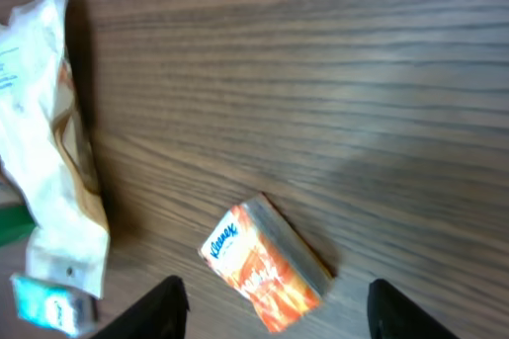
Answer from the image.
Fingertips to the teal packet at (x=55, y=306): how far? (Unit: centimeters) 29.2
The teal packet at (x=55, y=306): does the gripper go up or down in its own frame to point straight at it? down
